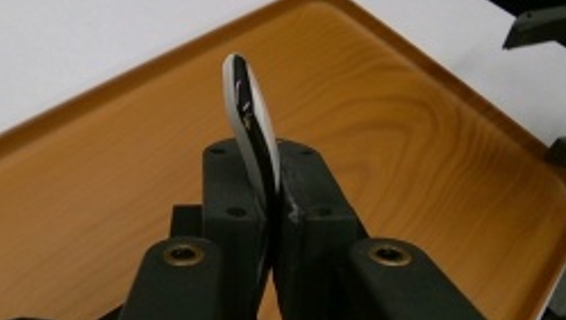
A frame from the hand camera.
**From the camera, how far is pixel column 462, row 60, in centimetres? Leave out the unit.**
44.2

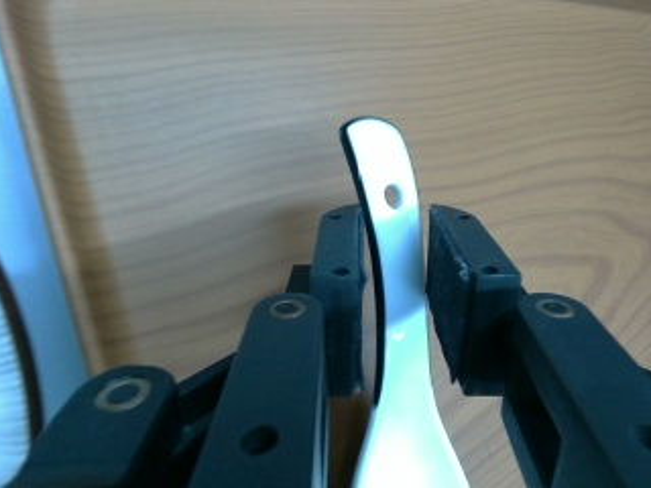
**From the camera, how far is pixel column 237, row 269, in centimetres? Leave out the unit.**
11.6

